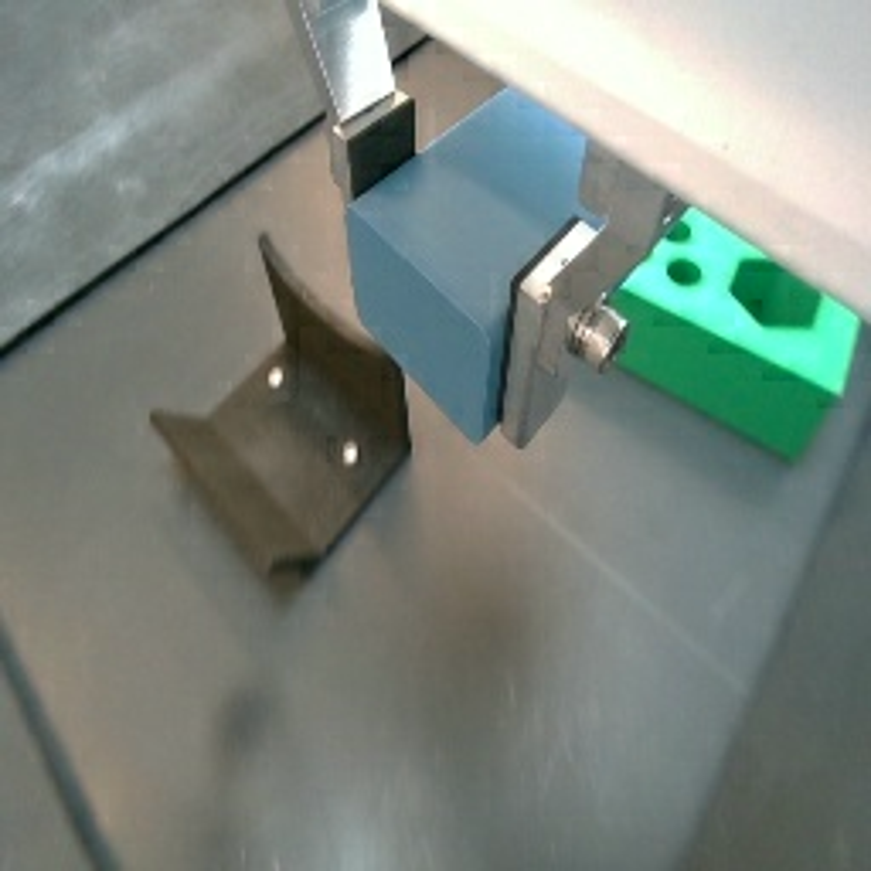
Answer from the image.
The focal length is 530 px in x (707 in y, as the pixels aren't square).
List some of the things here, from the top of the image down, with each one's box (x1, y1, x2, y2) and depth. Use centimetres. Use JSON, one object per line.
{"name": "green block with holes", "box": [612, 211, 861, 459], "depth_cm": 30.7}
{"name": "dark metal bracket", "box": [153, 238, 412, 575], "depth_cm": 34.0}

